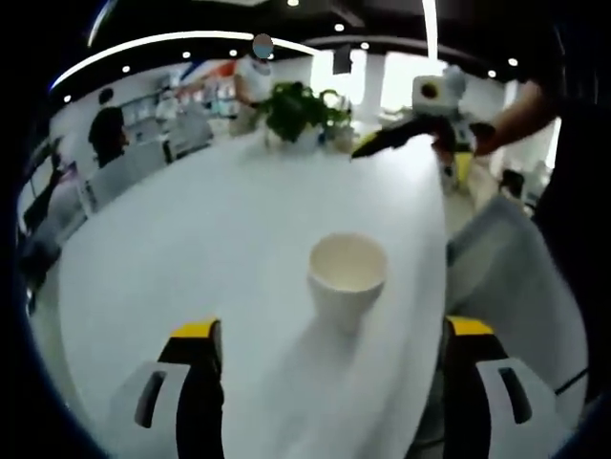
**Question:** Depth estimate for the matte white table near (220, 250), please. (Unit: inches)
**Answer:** 13.3 inches

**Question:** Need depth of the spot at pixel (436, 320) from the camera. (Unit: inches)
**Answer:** 9.5 inches

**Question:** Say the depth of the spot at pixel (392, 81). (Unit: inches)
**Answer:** 146.8 inches

